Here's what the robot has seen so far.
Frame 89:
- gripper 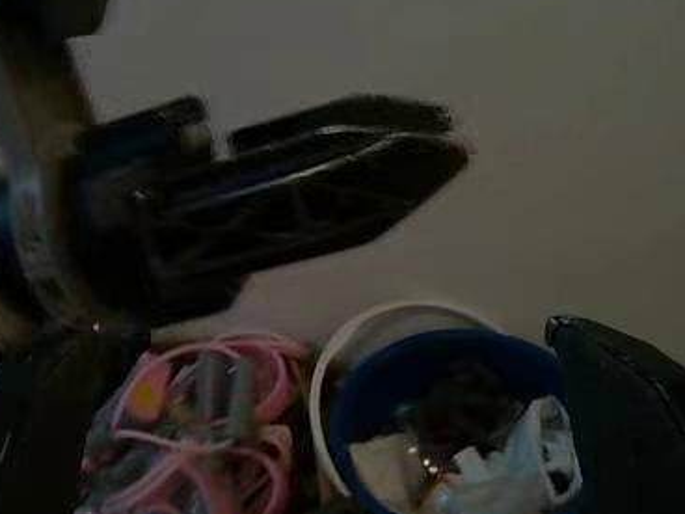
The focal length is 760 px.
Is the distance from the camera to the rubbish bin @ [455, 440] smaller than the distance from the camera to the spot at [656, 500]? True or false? false
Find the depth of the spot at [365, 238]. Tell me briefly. Somewhere near 16.4 cm.
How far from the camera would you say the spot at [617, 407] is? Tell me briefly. Around 9.4 cm.
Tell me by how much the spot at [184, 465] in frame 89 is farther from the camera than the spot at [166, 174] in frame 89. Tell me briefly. About 55.6 cm.
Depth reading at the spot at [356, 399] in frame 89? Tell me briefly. Maybe 79.4 cm.
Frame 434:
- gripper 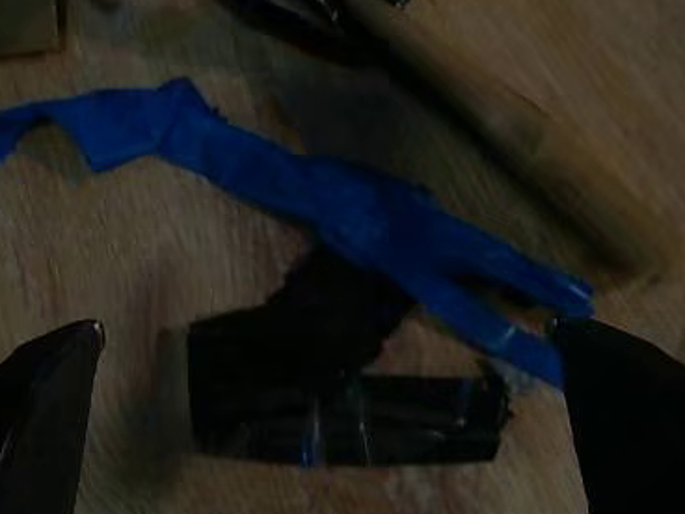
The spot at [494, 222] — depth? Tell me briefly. About 21.5 cm.
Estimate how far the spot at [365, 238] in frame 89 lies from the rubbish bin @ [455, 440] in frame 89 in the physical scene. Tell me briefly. Roughly 66.9 cm.
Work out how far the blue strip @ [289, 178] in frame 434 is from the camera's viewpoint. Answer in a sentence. I'd say 21.1 cm.
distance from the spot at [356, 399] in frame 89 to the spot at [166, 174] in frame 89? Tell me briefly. Roughly 64.7 cm in a straight line.
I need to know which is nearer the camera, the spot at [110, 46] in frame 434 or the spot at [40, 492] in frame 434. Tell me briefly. Closer: the spot at [40, 492] in frame 434
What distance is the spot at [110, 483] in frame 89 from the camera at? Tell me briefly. Roughly 73.8 cm from the viewpoint.
